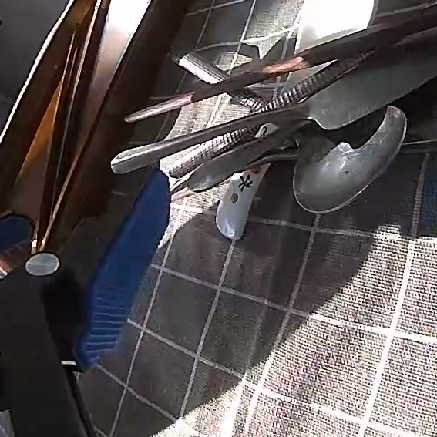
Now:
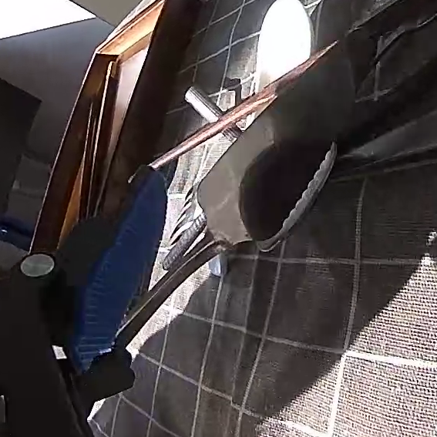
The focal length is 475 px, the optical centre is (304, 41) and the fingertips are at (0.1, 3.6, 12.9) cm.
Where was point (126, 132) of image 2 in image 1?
[126, 66]
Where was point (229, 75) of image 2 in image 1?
[253, 25]
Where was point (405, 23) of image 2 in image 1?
out of view
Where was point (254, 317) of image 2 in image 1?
[278, 289]
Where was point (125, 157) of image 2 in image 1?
[120, 96]
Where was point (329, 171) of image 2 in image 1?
[394, 141]
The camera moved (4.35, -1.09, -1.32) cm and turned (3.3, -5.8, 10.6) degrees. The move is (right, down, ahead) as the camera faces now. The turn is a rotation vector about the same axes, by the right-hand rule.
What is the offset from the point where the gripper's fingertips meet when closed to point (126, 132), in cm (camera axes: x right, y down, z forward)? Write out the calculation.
Match in image 1: (126, 66)
Lens distortion: large, but it mostly cancels out here
Corrected for the turn = (126, 66) rotated by (-3.3, 5.8, -10.6) degrees = (188, 119)
Disparity in x = 188 - 126 = 62 px
Pixels from centre = 188 - 304 = -116 px
Depth = (focal length × move right - pixels from centre × move ahead) / disparity = (475 × 4.35 - (-116) × (-1.32)) / 62 = (2066.25 - 153.12) / 62 = 1913.13 / 62 = 30.9 cm
Right of the camera ≈ -12.4 cm
Down from the camera ≈ 6.3 cm
From the fingertips = (right, down, depth) - fingertips = (-12.4, 6.3, 30.9) - (0.1, 3.6, 12.9) = (-12.5, 2.7, 18.0) cm
Would the fingertips close on that exact spot? no
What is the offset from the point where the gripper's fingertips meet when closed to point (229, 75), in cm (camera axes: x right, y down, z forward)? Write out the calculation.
Match in image 1: (253, 25)
Lens distortion: small
Corrected for the turn = (253, 25) rotated by (-3.3, 5.8, -10.6) degrees = (301, 57)
Disparity in x = 301 - 229 = 72 px
Pixels from centre = 301 - 304 = -3 px
Depth = (focal length × move right - pixels from centre × move ahead) / disparity = (475 × 4.35 - (-3) × (-1.32)) / 72 = (2066.25 - 3.96) / 72 = 2062.29 / 72 = 28.6 cm
Right of the camera = (x - centre x) × depth / focal length = (229 - 304) × 28.6 / 475 = -4.5 cm
Down from the camera = (y - centre y) × depth / focal length = (75 - 41) × 28.6 / 475 = 2.0 cm
From the fingertips = (right, down, depth) - fingertips = (-4.5, 2.0, 28.6) - (0.1, 3.6, 12.9) = (-4.6, -1.6, 15.7) cm
Would the fingertips close on that exact spot? no
